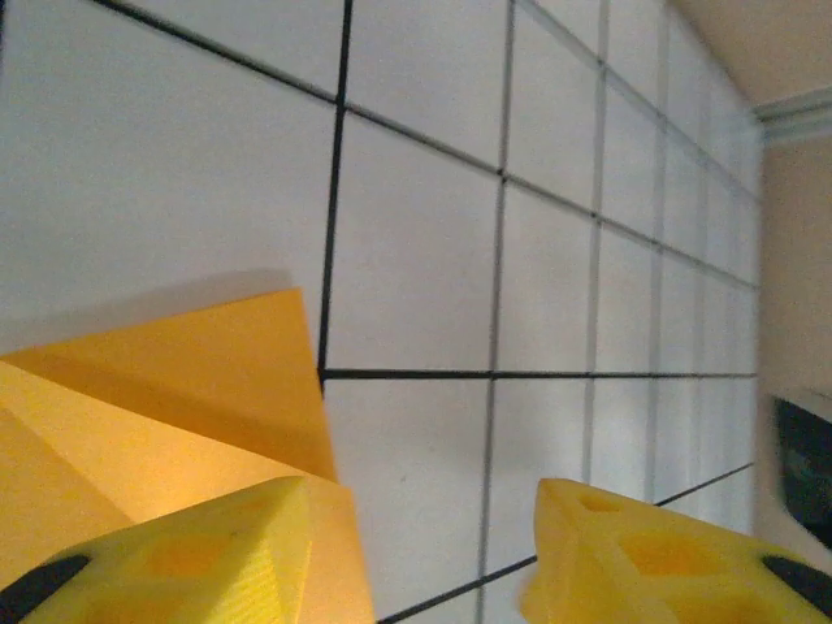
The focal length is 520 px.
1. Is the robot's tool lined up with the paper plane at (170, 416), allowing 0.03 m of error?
no
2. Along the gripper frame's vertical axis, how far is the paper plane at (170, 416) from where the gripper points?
down 0.021 m
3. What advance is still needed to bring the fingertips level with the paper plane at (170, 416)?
0.051 m
